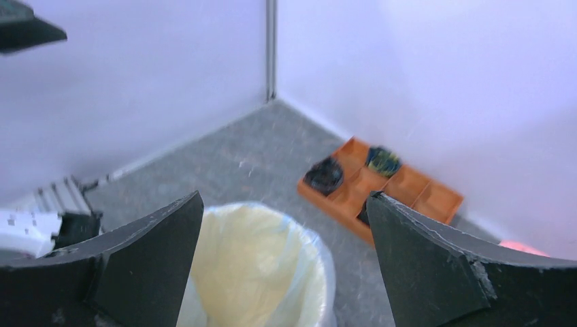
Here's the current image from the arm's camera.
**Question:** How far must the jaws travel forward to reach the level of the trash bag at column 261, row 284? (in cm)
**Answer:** 7.5 centimetres

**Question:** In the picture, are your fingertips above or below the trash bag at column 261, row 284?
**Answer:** above

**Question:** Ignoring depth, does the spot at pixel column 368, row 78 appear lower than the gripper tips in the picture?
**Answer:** no

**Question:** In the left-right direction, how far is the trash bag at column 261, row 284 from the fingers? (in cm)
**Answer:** left by 4.2 centimetres

